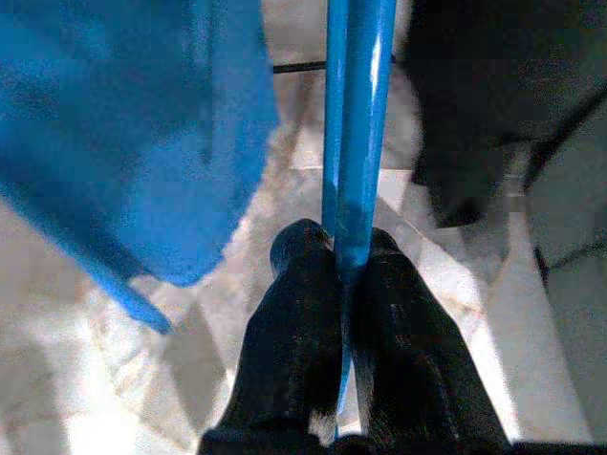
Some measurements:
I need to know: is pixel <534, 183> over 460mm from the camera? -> Yes.
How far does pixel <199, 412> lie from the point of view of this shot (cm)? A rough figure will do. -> 67cm.
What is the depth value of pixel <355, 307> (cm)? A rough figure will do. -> 8cm.
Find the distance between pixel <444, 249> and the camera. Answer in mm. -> 793mm.
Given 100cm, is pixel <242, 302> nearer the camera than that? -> Yes.
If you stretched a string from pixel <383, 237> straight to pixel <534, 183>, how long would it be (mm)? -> 853mm.
